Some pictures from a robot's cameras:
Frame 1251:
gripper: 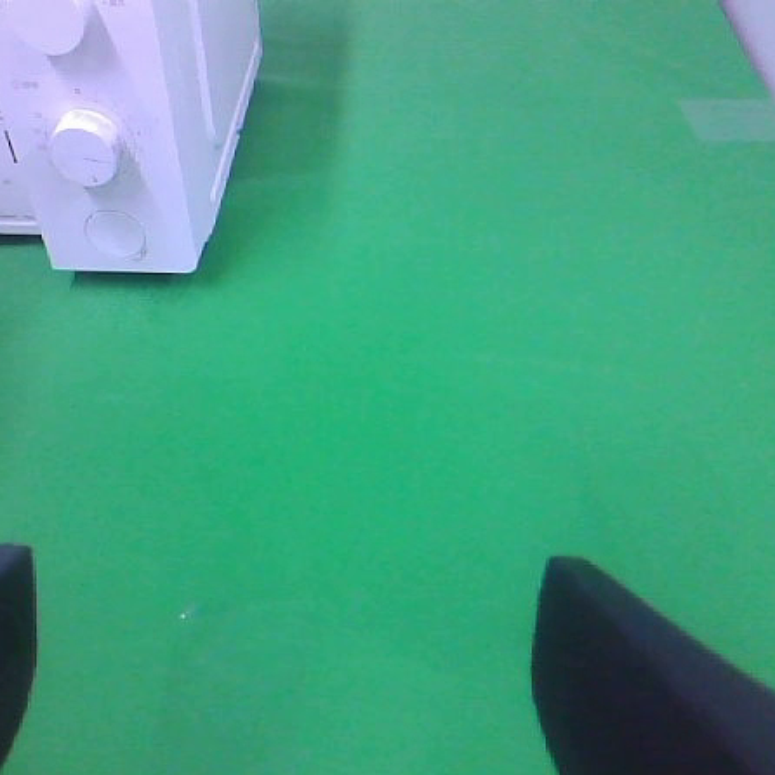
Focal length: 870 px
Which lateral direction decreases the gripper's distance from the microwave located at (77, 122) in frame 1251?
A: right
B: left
B
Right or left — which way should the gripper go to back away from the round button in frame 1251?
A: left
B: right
B
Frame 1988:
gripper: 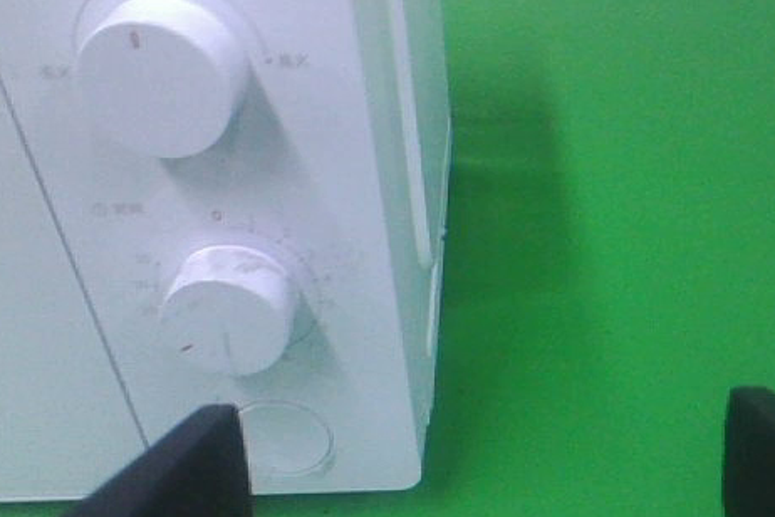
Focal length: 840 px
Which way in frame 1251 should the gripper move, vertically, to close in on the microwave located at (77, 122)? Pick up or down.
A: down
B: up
B
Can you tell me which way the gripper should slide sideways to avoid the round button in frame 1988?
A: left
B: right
B
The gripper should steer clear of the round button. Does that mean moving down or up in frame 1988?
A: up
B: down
B
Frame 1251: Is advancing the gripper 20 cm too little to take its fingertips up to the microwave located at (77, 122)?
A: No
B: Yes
B
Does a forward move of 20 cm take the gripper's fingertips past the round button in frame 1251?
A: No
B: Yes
A
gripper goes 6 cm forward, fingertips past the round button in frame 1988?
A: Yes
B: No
B
